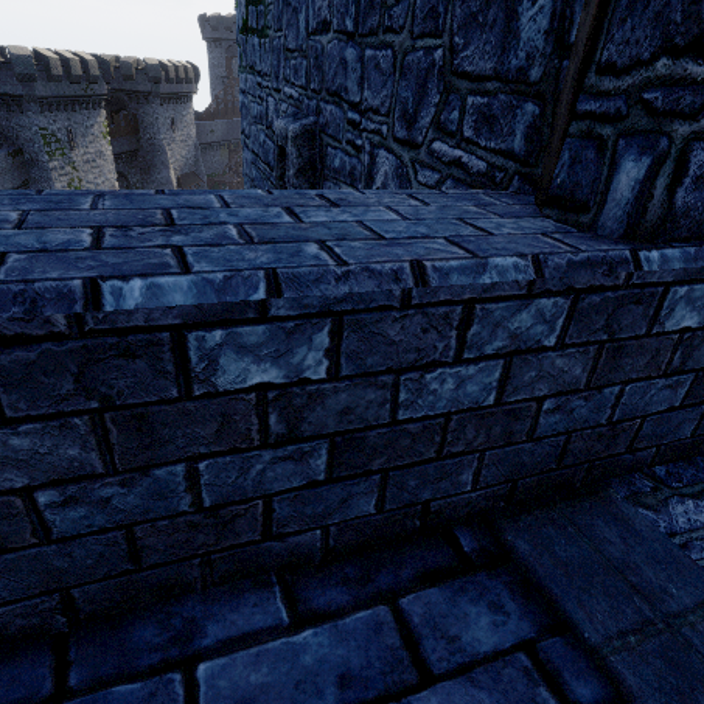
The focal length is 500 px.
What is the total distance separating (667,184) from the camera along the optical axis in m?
1.60

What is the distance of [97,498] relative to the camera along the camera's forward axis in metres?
1.23

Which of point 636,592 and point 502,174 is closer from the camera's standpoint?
point 636,592

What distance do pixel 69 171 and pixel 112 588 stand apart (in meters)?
53.4

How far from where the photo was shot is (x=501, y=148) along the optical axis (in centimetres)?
248

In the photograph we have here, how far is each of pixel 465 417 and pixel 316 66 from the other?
4322mm

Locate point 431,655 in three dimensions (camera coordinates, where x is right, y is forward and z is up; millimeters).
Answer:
(232, 1374, -887)

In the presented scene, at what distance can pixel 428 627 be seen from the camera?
1453 millimetres

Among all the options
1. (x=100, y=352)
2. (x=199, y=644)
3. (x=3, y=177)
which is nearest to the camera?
(x=100, y=352)

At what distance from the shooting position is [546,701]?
1.29 metres

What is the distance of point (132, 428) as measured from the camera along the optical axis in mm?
1183

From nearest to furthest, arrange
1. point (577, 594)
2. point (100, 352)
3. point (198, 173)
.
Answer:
point (100, 352)
point (577, 594)
point (198, 173)

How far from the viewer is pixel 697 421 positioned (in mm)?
2125

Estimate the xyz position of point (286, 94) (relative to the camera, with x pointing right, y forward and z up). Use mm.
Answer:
(-716, 5798, 2823)

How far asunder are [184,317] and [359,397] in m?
0.52

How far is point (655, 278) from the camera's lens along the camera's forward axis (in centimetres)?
160

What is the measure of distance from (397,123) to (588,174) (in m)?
1.98

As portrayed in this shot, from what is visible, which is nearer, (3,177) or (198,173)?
(3,177)

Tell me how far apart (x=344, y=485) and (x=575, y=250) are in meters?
1.00

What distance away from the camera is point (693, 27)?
143cm

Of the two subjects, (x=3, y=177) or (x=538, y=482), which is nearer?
(x=538, y=482)

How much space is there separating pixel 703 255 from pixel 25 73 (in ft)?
165

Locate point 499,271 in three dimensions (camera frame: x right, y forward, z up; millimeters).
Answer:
(408, 1388, 216)
